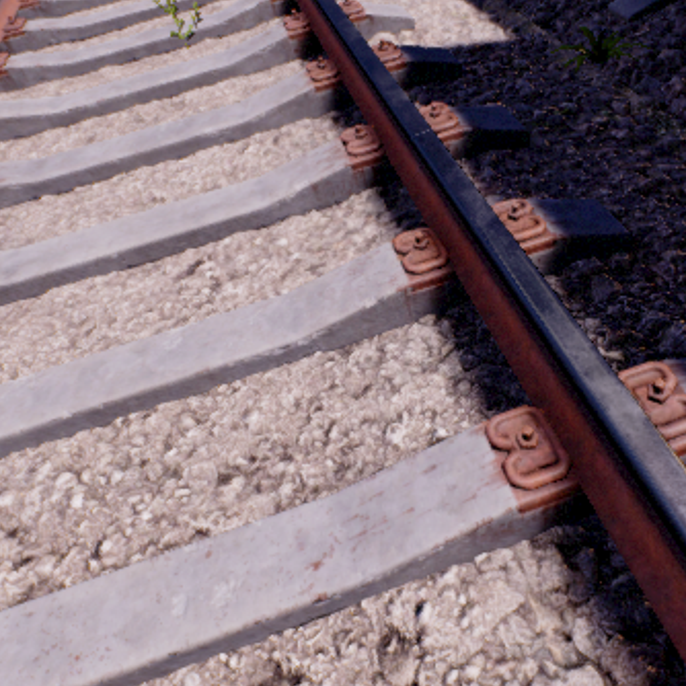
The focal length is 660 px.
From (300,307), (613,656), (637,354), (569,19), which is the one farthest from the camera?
(569,19)

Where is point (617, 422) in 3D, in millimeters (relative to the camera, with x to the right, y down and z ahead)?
(507, 143, 1169)

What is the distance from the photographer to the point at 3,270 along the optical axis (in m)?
2.51

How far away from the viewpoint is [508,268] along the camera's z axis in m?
1.53

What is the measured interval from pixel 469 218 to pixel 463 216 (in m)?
0.04

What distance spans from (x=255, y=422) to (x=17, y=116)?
267 centimetres

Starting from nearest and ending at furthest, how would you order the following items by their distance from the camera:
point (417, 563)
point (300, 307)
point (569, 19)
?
point (417, 563) → point (300, 307) → point (569, 19)

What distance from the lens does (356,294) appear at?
75.2 inches

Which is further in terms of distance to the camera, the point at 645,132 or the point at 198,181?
the point at 198,181

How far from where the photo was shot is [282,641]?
1389mm

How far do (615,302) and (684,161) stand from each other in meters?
0.96

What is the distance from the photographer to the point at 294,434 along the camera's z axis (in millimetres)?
1767

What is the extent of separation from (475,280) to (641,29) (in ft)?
7.37

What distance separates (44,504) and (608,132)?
2.36 meters

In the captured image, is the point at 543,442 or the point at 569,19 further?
the point at 569,19

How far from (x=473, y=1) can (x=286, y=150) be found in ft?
6.69

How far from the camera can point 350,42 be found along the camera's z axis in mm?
2782

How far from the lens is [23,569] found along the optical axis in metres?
1.66

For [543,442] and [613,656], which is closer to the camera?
[613,656]

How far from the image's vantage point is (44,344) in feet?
7.51

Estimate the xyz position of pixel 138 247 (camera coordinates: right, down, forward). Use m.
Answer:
(-0.73, -0.35, 2.46)

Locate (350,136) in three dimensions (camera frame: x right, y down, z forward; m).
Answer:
(0.04, -0.80, 2.49)

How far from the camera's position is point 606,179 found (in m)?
2.28
